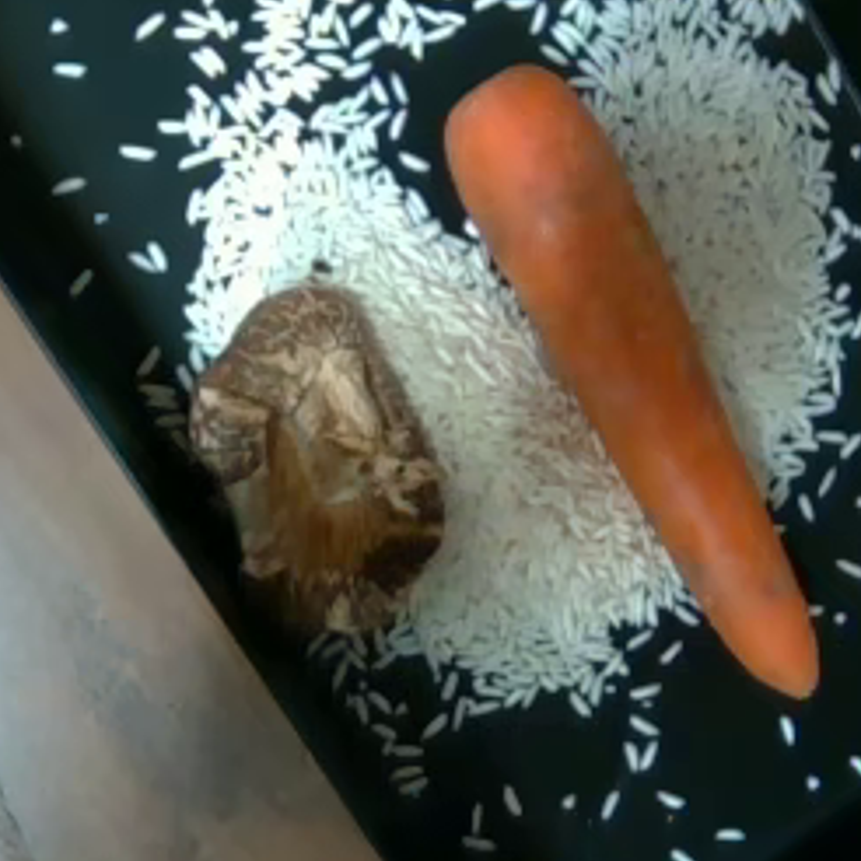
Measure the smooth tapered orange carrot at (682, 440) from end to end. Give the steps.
Real size ≈ 13.6 cm
Endpoints: (486, 81), (815, 683)
Size in the image = √((815 - 486)² + (683 - 81)²) = 686 px
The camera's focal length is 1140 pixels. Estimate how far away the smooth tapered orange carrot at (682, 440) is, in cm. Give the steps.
Depth = focal length · real size / size in the image = 1140 · 13.6 / 686 = 22.6 cm
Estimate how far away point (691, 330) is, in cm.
22.2
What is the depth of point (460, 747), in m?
0.240
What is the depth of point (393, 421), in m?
0.213
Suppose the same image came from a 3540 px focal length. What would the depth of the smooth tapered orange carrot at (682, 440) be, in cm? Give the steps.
Depth = focal length · real size / size in the image = 3540 · 13.6 / 686 = 70.2 cm
